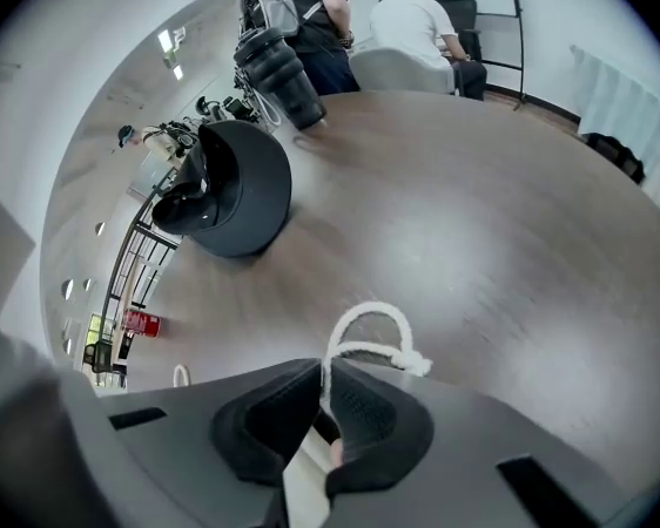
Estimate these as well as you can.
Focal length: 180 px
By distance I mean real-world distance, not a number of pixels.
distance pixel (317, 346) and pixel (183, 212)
0.324 meters.
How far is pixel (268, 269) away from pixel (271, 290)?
0.025 meters.
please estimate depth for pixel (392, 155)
0.158 meters.
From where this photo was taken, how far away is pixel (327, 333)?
0.118 meters.
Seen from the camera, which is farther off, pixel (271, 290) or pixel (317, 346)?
Pixel (271, 290).
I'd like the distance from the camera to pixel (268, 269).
0.173 meters.
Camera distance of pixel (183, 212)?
0.255 meters.
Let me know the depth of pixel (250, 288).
0.176 meters.
